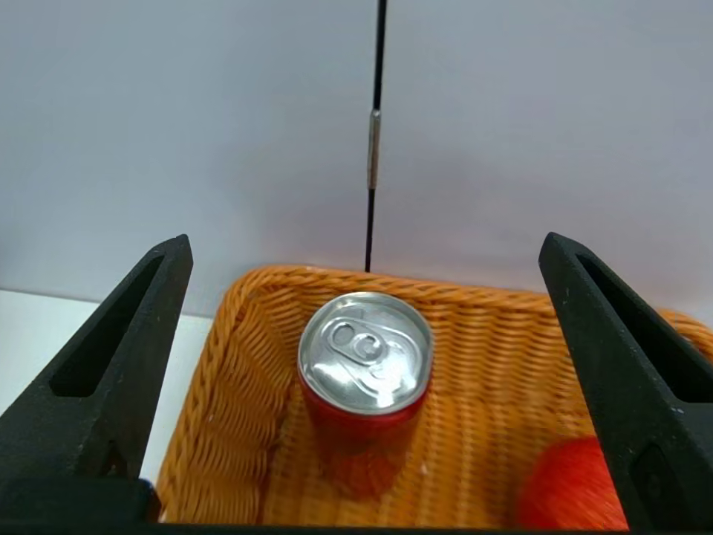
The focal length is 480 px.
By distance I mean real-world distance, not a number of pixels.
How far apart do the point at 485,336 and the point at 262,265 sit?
0.515 feet

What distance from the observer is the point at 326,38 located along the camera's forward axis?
210 millimetres

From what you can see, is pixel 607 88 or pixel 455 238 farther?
pixel 455 238

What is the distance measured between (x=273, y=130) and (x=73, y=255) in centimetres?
21.2

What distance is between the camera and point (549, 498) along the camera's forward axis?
0.25 meters

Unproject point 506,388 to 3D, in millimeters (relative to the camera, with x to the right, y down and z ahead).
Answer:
(104, 85, 343)

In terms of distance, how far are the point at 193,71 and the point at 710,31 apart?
0.714ft

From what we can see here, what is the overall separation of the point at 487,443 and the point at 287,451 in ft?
0.45

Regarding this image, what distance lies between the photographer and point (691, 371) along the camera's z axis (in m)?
0.08

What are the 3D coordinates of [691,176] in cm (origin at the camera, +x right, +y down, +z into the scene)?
(16.3, -4.4, 24.6)

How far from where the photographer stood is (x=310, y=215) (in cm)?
29.3

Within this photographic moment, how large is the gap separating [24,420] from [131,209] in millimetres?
268

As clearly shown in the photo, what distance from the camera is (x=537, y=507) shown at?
25.1 centimetres

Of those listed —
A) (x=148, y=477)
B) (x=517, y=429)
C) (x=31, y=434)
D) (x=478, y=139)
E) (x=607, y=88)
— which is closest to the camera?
(x=31, y=434)

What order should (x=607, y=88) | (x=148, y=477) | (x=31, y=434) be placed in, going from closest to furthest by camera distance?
(x=31, y=434)
(x=607, y=88)
(x=148, y=477)

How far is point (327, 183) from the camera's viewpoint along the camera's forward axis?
0.27 meters

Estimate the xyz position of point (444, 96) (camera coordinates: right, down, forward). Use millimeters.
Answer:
(40, -79, 226)

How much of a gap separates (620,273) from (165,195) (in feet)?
0.93

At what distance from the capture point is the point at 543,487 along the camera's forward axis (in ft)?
0.83

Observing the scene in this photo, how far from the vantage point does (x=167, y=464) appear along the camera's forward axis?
24.0cm

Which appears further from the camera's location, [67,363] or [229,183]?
[229,183]

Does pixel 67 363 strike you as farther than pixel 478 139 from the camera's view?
No

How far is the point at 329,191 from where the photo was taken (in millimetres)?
276
